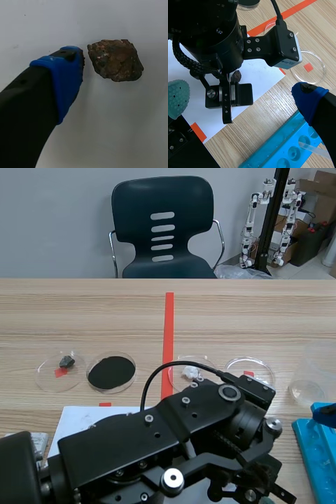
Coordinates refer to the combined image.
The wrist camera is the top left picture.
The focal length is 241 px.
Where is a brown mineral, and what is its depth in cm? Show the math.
Pixel: (116, 60)
Opposite edges: (91, 61), (139, 59)
Apparent size = sqrt((139 - 91)^2 + (61 - 59)^2) = 48 px
Physical size ≈ 2.2 cm
Distance from the camera = focal length * physical size / apparent size = 241 * 2.2 / 48 = 11.0 cm
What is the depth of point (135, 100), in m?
0.133
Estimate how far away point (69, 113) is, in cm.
13.7
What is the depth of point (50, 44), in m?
0.121
